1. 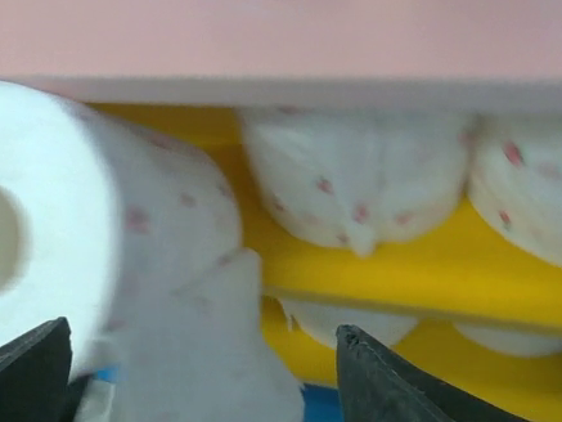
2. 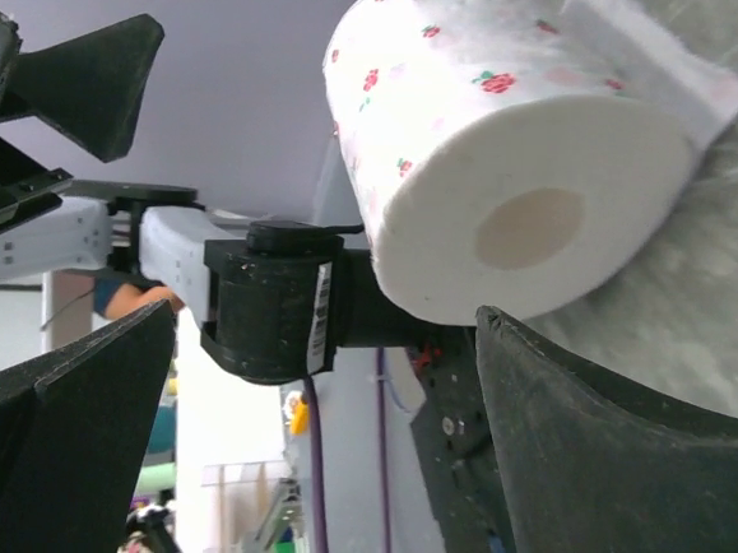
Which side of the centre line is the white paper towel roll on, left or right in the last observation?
Right

